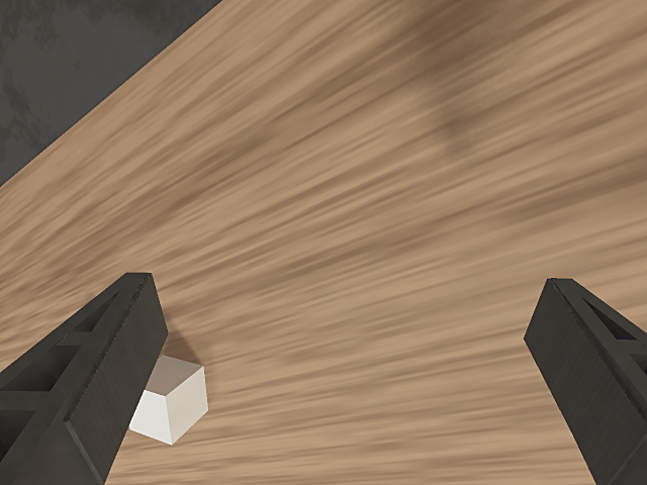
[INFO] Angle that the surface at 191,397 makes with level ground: 90 degrees
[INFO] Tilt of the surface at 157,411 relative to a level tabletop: 0 degrees
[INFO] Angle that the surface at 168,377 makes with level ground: 90 degrees
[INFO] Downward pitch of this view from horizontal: 61 degrees
